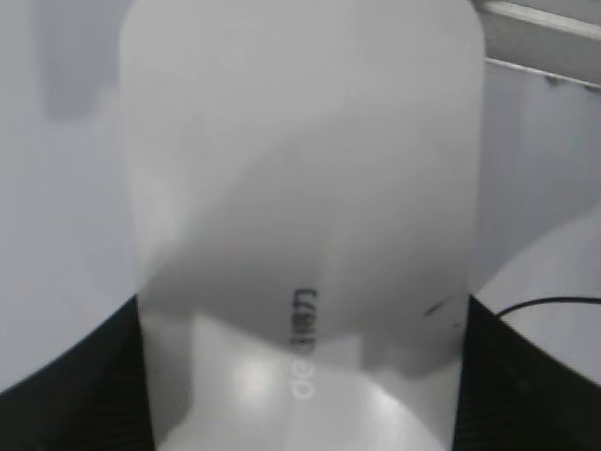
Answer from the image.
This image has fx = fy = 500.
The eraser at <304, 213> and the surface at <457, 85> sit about 3.2 cm from each other.
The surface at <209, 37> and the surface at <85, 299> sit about 7.1 cm from each other.
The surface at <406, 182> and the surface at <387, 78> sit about 1.7 cm from each other.
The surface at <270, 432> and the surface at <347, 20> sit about 7.5 cm from each other.
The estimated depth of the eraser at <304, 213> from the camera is 8.3 cm.
